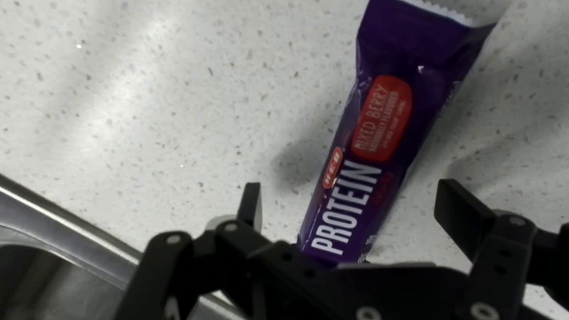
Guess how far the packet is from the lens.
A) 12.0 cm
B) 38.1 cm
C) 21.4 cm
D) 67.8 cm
A)
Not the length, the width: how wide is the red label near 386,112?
1.9 cm
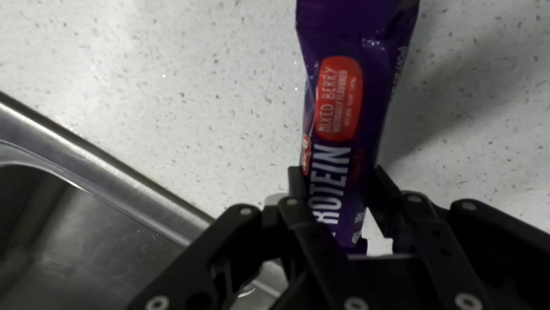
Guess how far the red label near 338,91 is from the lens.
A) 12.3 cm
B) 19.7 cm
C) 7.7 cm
A)
